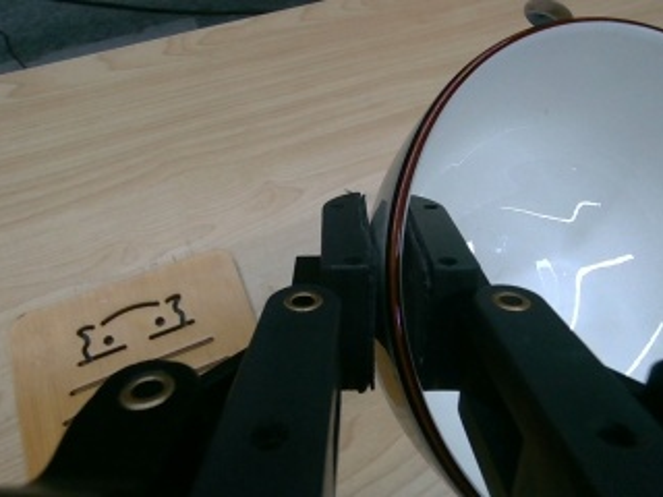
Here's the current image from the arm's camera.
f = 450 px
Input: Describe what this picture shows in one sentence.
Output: A black gripper holds the rim of a shiny white bowl over a light wood-grain table, with a small wooden board carved with a cartoon face lying to the left.
Input: Depth reading at the spot at column 411, row 315 in meters?
Output: 0.092
Input: Determine whether the small wooden board at column 135, row 332 is positioned at a distance of less than 0.4 m from the camera.
Output: Yes.
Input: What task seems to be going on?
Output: Picking up or placing a bowl
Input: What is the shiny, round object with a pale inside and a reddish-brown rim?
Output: It is a bowl.
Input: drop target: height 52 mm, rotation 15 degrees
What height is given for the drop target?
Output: The height given for the drop target is 52 mm.
